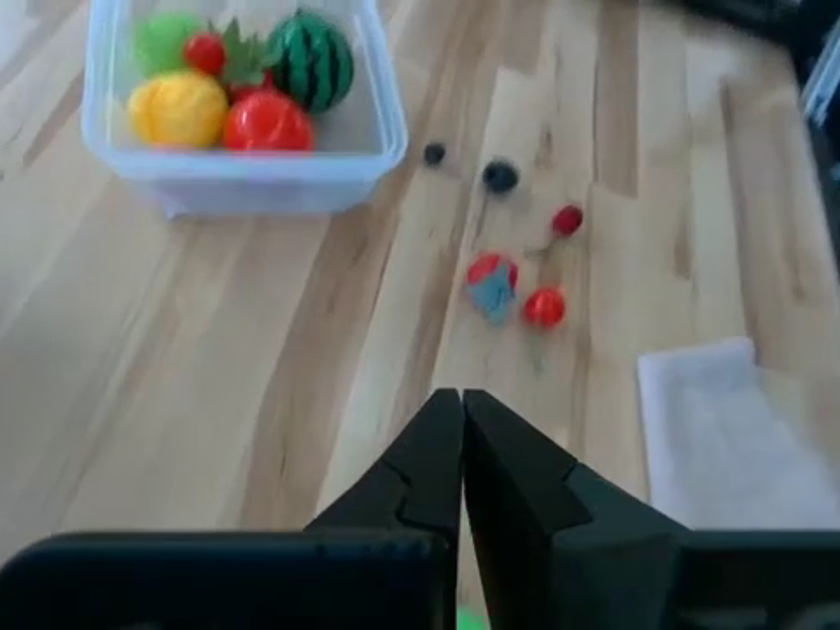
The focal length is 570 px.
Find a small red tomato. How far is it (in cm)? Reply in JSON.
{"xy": [268, 121], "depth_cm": 34.0}
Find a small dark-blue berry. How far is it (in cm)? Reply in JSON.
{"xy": [503, 177], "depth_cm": 40.5}
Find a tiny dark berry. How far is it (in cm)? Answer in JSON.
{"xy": [436, 149], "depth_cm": 41.1}
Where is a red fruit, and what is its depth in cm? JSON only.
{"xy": [202, 51], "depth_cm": 34.6}
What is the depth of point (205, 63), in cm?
34.9
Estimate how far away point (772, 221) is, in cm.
47.9
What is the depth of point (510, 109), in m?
0.462
